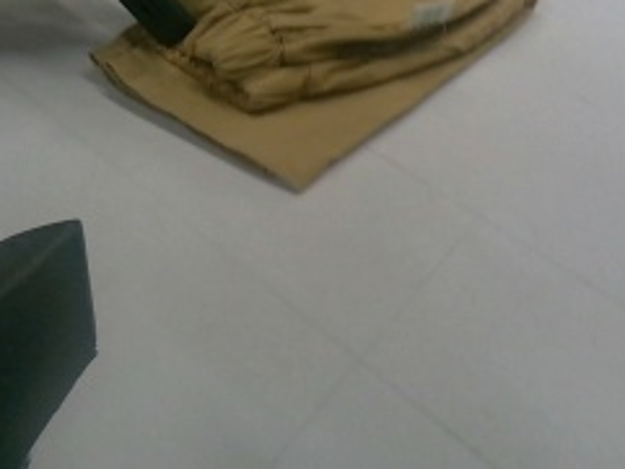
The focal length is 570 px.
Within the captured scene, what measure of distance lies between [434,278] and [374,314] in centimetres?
3.2

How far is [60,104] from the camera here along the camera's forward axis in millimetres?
298

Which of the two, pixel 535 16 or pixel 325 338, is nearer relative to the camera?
pixel 325 338

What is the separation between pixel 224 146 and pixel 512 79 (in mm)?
169

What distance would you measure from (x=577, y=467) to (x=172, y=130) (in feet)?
0.762

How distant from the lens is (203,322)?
23.2 cm

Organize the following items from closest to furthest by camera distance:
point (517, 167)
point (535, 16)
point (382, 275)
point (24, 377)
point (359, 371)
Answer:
point (24, 377), point (359, 371), point (382, 275), point (517, 167), point (535, 16)

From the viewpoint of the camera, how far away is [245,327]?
0.757 feet

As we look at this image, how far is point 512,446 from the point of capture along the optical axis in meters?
0.207

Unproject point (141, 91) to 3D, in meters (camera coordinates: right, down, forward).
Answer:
(-0.091, -0.076, 0.296)

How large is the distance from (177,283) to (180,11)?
15.3cm

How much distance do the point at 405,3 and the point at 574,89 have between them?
108mm

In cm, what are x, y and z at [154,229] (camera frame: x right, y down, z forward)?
(-7.2, -0.3, 25.6)

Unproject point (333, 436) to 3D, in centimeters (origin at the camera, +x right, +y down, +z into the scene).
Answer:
(0.8, 7.3, 20.8)

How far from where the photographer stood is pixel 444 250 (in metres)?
0.253

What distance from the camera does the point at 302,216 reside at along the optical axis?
0.861 feet

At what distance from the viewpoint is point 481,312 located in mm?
237

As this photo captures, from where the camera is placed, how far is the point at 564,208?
0.268 meters

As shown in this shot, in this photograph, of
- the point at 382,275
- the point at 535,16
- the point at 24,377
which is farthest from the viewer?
the point at 535,16

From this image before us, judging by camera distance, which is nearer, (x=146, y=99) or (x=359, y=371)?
(x=359, y=371)

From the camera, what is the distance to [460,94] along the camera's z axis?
311mm

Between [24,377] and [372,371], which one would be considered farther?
[372,371]

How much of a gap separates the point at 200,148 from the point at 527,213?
0.163m
